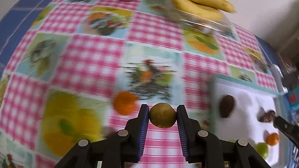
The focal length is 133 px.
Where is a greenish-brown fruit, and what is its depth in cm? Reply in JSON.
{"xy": [162, 114], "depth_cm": 10.6}
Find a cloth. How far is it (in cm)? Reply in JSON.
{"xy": [89, 59], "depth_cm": 22.0}
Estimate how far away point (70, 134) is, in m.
0.148
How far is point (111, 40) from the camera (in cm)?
25.3
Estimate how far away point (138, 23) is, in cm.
29.7
